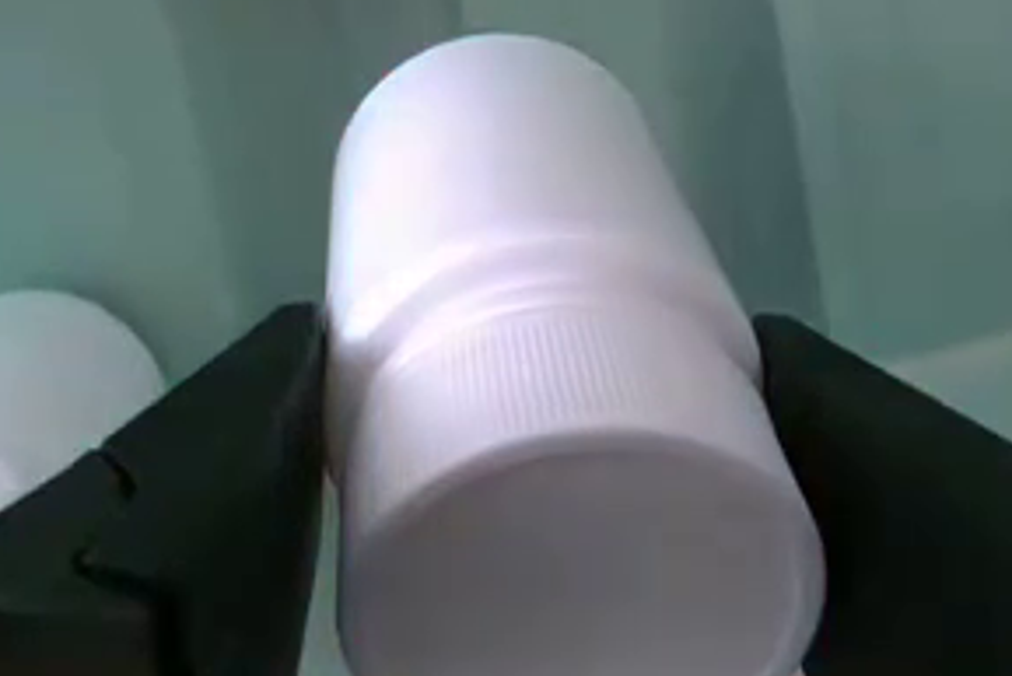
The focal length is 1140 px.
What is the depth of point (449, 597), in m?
0.077
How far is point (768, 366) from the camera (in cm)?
9.4
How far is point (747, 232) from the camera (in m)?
0.169
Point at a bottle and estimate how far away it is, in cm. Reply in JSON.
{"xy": [583, 572], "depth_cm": 7.7}
